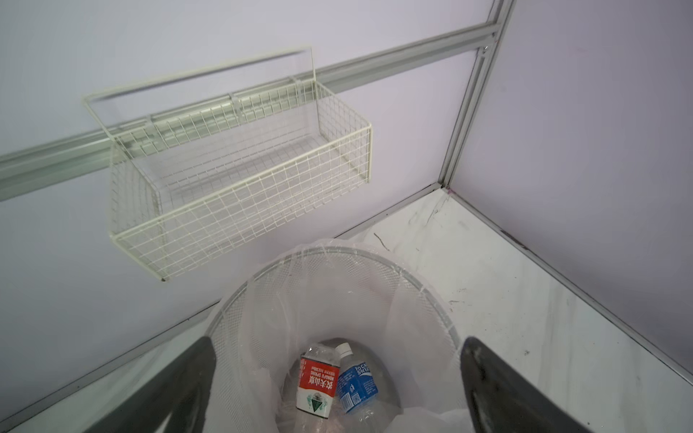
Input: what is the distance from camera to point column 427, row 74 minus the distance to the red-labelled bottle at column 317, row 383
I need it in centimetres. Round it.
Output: Around 13 cm deeper.
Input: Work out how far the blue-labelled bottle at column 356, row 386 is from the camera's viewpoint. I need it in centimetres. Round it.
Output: That's 39 cm.
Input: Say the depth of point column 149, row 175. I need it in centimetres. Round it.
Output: Maybe 33 cm.
